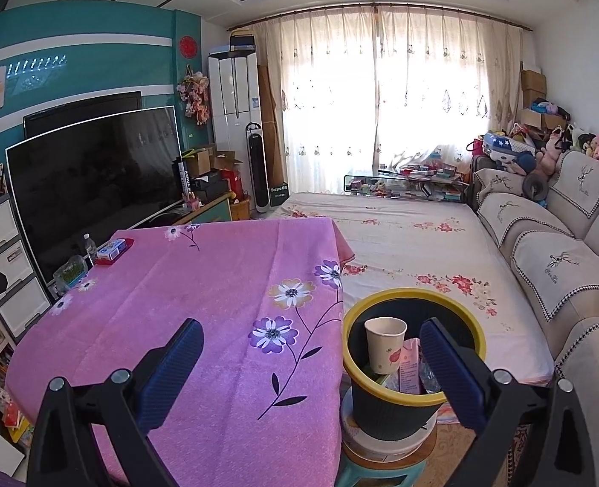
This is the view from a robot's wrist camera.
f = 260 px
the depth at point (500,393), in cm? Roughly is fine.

Approx. 5 cm.

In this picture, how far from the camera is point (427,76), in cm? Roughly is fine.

Approx. 208 cm.

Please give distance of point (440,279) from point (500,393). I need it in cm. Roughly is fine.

Approx. 134 cm.

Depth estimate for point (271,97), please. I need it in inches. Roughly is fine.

Approx. 106 in.

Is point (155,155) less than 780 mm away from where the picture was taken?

No.

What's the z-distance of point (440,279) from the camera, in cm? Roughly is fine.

Approx. 120 cm.

